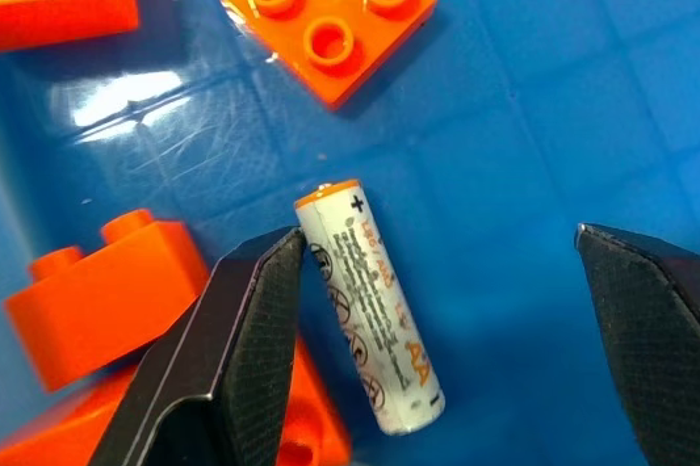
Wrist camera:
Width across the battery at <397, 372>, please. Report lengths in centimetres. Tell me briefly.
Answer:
In reality, the battery at <397, 372> is 1.5 centimetres wide.
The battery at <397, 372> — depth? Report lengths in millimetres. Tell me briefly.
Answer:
The battery at <397, 372> appears at a camera distance of 106 millimetres.
